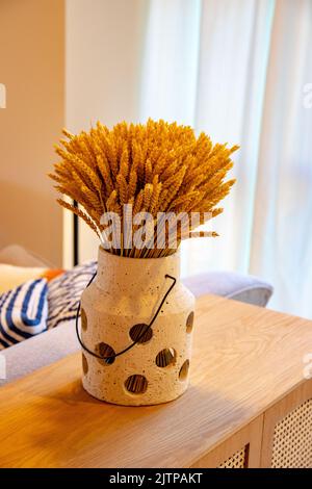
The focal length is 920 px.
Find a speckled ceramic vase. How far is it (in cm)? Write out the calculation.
Position in the image: (129, 322)
Endpoints: (135, 259), (135, 405)
Size in the image = 405 − 259 = 146 px
Real size ≈ 26.7 cm
Distance from the camera = focal length × real size ÷ size in the image = 920 × 26.7 ÷ 146 = 168.2 cm
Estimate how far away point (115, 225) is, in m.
1.64
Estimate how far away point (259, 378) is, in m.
1.81
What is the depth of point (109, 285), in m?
1.69
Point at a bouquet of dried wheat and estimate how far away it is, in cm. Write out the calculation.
Position in the image: (144, 180)
Endpoints: (50, 174), (231, 184)
Size in the image = √((231 − 50)² + (184 − 174)²) = 181 px
Real size ≈ 32.1 cm
Distance from the camera = focal length × real size ÷ size in the image = 920 × 32.1 ÷ 181 = 163.2 cm
